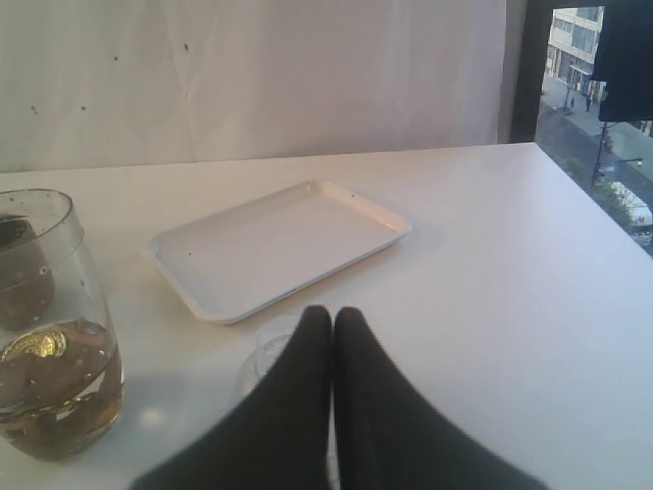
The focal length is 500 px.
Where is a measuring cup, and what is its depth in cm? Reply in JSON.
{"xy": [46, 326], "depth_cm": 27.2}
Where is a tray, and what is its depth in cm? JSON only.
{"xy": [274, 246], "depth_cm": 52.1}
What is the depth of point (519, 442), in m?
0.30
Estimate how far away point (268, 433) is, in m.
0.07
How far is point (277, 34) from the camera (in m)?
0.66
